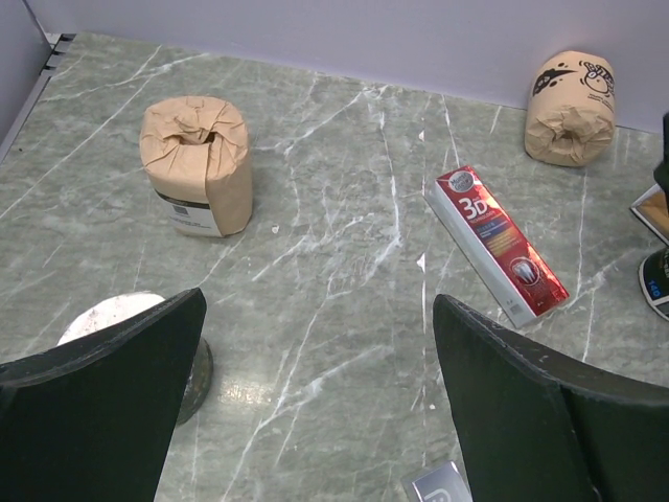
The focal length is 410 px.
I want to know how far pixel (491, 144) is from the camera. I'd estimate 58.4 cm.
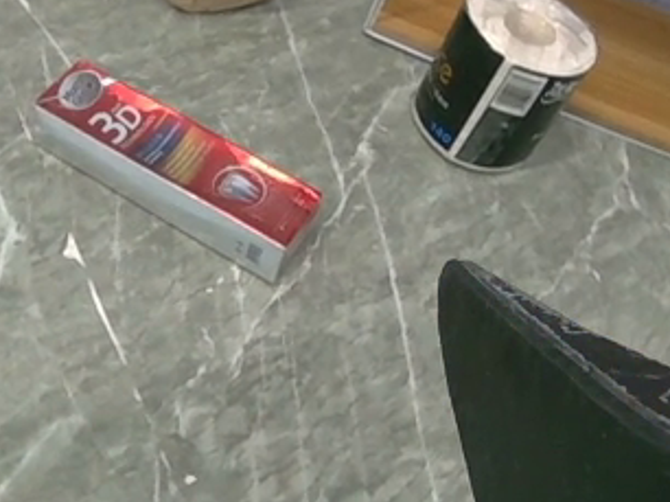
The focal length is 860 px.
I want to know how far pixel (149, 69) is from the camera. I'd estimate 63.7 cm.
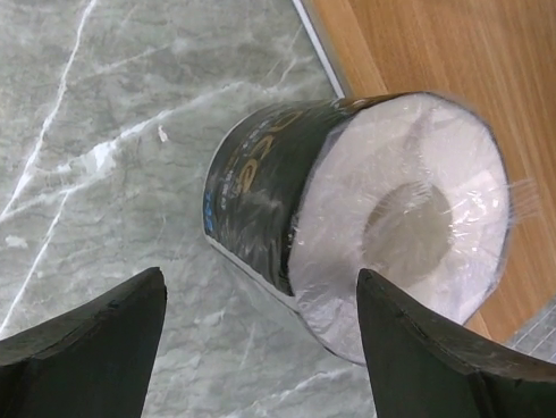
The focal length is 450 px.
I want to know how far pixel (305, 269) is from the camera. I'd estimate 14.1 cm.
